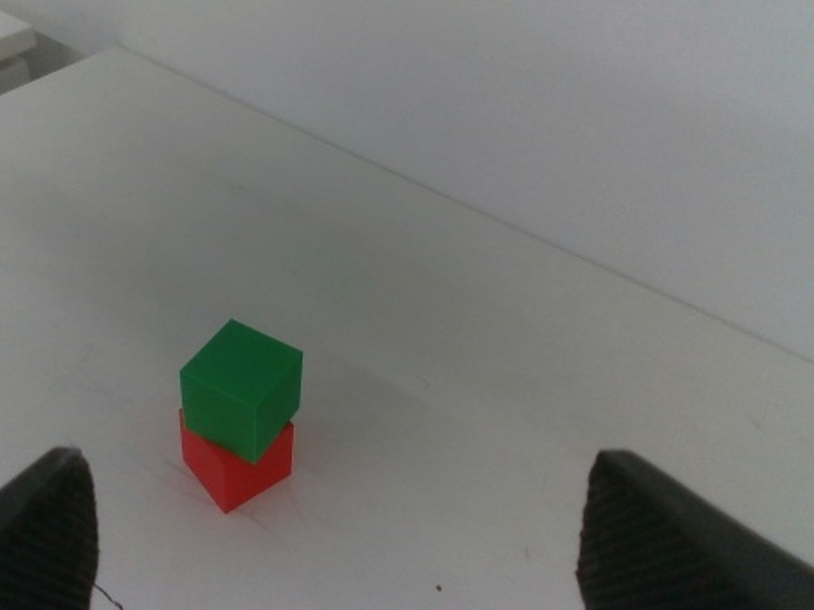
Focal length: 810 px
If the green cube at <240, 376> were pushed directly away from the centre of the photo, which way would it move in the image, left or right?
A. right
B. left
B
Viewed in portrait after an anticlockwise quarter-turn, does the green cube at <240, 376> lie toward the top or bottom?
A. bottom
B. top
A
